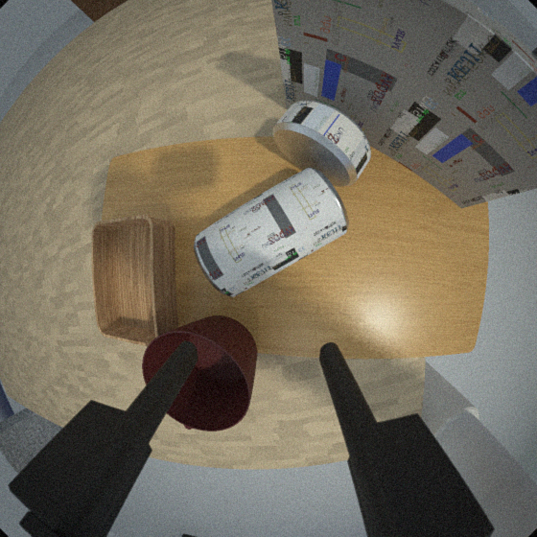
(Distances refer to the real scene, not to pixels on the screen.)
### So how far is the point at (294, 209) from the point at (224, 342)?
113 millimetres

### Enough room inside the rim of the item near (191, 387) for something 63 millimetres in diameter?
yes

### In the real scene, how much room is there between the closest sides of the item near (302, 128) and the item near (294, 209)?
5 millimetres

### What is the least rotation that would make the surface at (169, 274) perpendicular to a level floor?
0 deg

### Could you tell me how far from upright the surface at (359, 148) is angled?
44 deg

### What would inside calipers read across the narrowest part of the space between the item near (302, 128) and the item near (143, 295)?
138 millimetres

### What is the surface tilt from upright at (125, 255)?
90 deg

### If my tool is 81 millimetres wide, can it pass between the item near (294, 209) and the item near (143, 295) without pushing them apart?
no

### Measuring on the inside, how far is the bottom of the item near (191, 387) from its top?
80 millimetres

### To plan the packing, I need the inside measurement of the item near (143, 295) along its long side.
129 millimetres

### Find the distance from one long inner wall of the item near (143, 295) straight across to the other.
89 millimetres

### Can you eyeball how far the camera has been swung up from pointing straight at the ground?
8 deg

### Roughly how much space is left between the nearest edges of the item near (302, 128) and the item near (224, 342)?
161 millimetres

